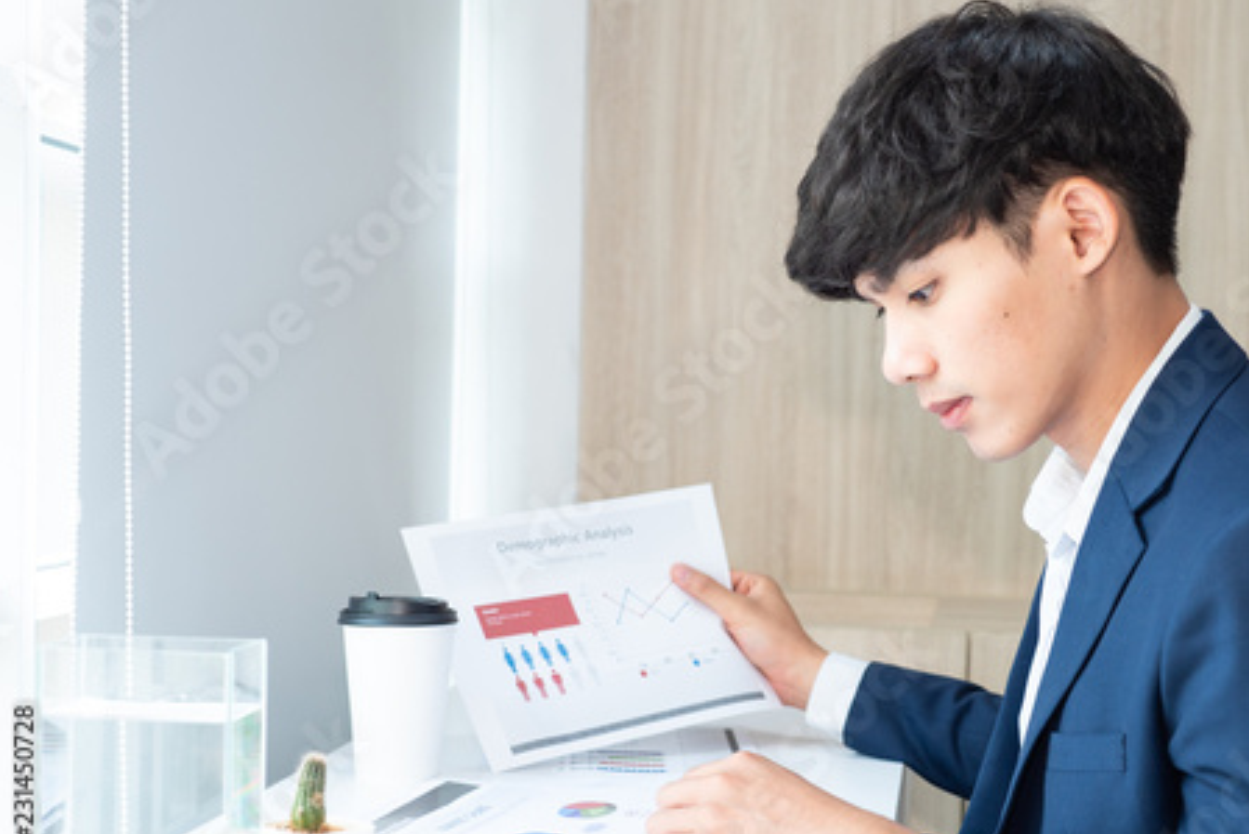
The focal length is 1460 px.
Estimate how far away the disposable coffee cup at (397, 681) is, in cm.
136.7
